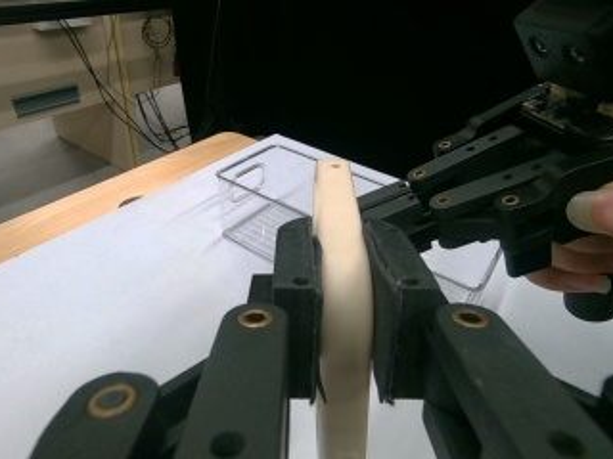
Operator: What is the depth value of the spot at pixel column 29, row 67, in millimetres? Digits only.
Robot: 1249
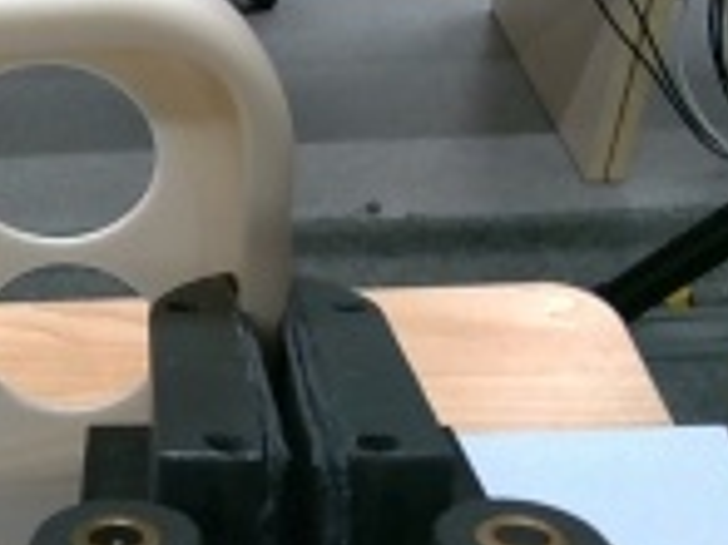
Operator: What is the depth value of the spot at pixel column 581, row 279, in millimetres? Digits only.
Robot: 1453
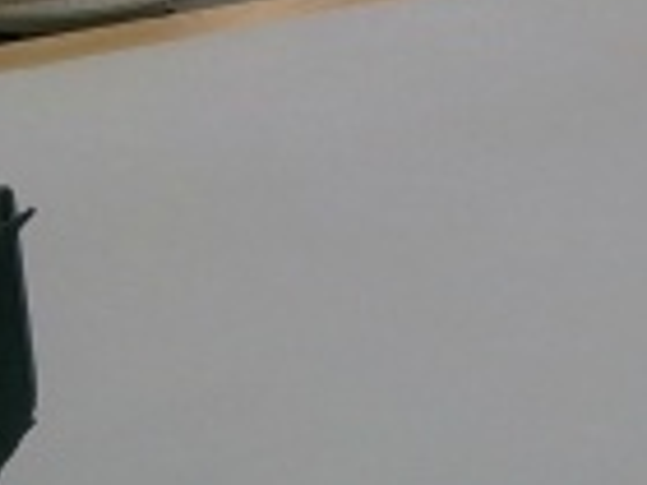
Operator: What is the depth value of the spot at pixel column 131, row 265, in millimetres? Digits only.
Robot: 319
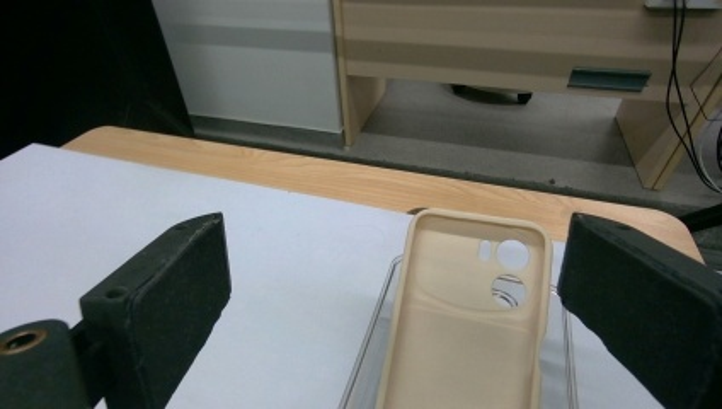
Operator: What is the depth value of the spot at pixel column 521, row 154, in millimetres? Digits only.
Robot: 1553
